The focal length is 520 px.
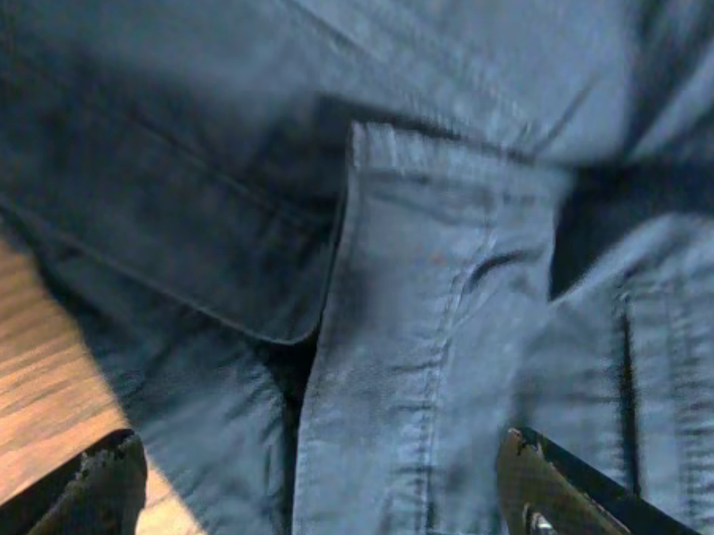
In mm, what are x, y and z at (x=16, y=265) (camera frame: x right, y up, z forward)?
(-102, 1, 147)

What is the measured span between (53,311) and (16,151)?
4.8cm

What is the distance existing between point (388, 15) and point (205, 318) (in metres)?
0.111

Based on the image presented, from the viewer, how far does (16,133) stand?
14.5 centimetres

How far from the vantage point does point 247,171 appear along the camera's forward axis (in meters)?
0.160

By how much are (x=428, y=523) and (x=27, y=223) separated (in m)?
0.149

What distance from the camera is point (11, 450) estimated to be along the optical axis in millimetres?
143

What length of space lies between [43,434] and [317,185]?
112 mm

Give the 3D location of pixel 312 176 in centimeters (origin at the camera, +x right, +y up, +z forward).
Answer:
(-1.4, 2.9, 16.4)

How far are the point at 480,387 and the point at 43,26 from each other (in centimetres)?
17.3

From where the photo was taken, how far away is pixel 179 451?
5.89 inches

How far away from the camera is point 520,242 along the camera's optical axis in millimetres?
162

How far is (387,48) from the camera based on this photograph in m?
0.166

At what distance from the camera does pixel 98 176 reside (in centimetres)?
15.1

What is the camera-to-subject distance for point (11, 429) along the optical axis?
143mm

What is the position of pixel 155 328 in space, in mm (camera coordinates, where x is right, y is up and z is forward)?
(-61, -18, 151)

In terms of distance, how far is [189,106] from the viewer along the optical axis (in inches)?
6.24
